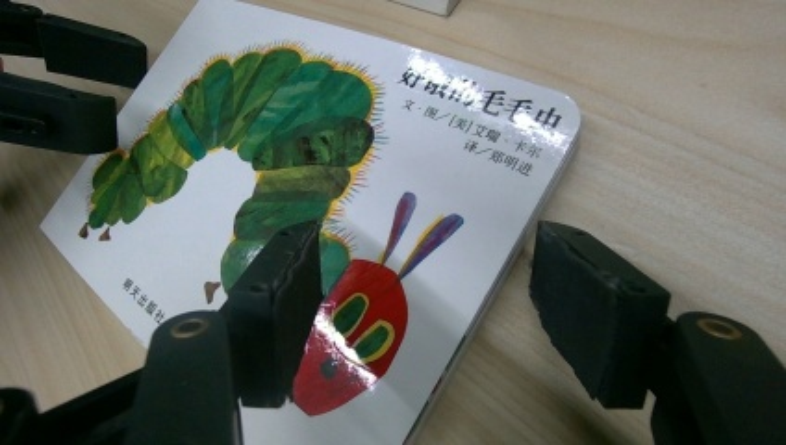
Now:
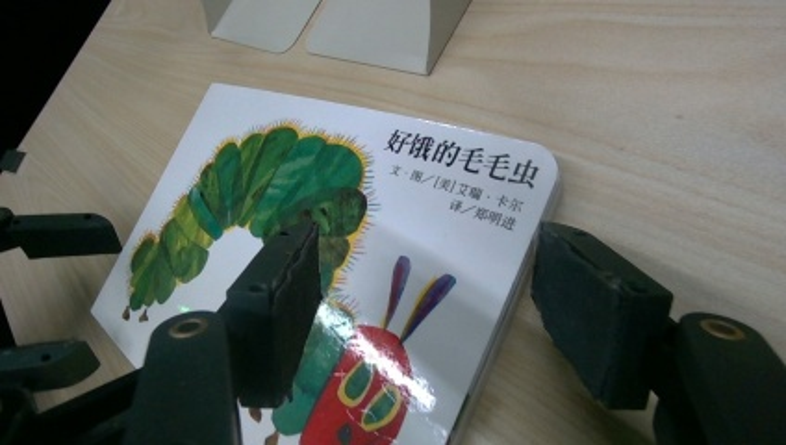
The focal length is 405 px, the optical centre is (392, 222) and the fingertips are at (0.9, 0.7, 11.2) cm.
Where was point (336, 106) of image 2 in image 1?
[346, 33]
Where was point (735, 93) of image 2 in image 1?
[762, 67]
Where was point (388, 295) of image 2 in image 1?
[389, 231]
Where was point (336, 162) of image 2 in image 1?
[343, 90]
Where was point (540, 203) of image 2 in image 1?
[559, 152]
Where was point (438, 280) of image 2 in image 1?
[444, 219]
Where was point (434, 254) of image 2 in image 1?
[443, 193]
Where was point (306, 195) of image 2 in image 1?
[306, 122]
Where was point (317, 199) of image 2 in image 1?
[318, 127]
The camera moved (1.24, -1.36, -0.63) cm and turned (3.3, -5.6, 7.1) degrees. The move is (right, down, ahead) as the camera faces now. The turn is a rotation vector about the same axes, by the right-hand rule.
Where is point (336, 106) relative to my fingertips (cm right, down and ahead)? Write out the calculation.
In image 1: (346, 33)
Lens distortion: small
With the camera's turn undone = (346, 33) rotated by (-3.3, 5.6, -7.1) degrees = (366, 67)
Parallax in y = 67 - 106 = -39 px
Pixels from centre = 67 - 222 = -155 px
Depth = (focal length × move down - pixels from centre × move ahead) / parallax = (405 × (-1.36) - (-155) × (-0.63)) / (-39) = (-550.8 - 97.65) / (-39) = -648.45 / (-39) = 16.6 cm
Right of the camera = (x - centre x) × depth / focal length = (336 - 392) × 16.6 / 405 = -2.3 cm
Down from the camera = (y - centre y) × depth / focal length = (106 - 222) × 16.6 / 405 = -4.8 cm
Offset = (right, down, depth) - fingertips = (-2.3, -4.8, 16.6) - (0.9, 0.7, 11.2) = (-3.2, -5.5, 5.4) cm
If I closed now, would that point be between the fingertips? no
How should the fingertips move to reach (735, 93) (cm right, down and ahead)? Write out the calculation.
In image 1: (762, 67)
Lens distortion: small
With the camera's turn undone = (762, 67) rotated by (-3.3, 5.6, -7.1) degrees = (808, 29)
Parallax in x = 808 - 735 = 73 px
Pixels from centre = 808 - 392 = 416 px
Depth = (focal length × move right - pixels from centre × move ahead) / parallax = (405 × 1.24 - 416 × (-0.63)) / 73 = (502.2 - (-262.08)) / 73 = 764.28 / 73 = 10.5 cm
Right of the camera = (x - centre x) × depth / focal length = (735 - 392) × 10.5 / 405 = 8.9 cm
Down from the camera = (y - centre y) × depth / focal length = (93 - 222) × 10.5 / 405 = -3.3 cm
Offset = (right, down, depth) - fingertips = (8.9, -3.3, 10.5) - (0.9, 0.7, 11.2) = (8.0, -4.0, -0.7) cm
If I closed now, would that point be between the fingertips? no
